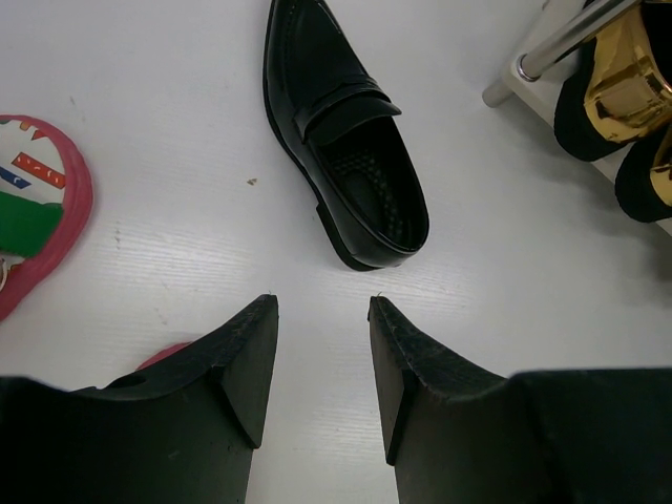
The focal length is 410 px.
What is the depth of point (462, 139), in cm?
46.9
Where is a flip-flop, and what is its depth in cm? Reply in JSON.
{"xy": [45, 179], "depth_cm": 33.2}
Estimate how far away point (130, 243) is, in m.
0.372
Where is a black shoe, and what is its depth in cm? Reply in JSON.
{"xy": [645, 173], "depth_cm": 40.8}
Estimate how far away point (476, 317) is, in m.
0.452
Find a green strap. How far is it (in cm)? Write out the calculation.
Position in the image: (28, 223)
Edges: (20, 255), (32, 201)
Size in the image = sqrt((32 - 20)^2 + (255 - 201)^2) = 55 px
True size ≈ 4.3 cm
Distance = focal length * true size / size in the image = 410 * 4.3 / 55 = 32.1 cm
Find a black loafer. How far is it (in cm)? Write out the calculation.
Position in the image: (330, 112)
Edges: (290, 156), (391, 104)
Size in the image = sqrt((391 - 290)^2 + (156 - 104)^2) = 114 px
True size ≈ 10.5 cm
Distance = focal length * true size / size in the image = 410 * 10.5 / 114 = 37.8 cm
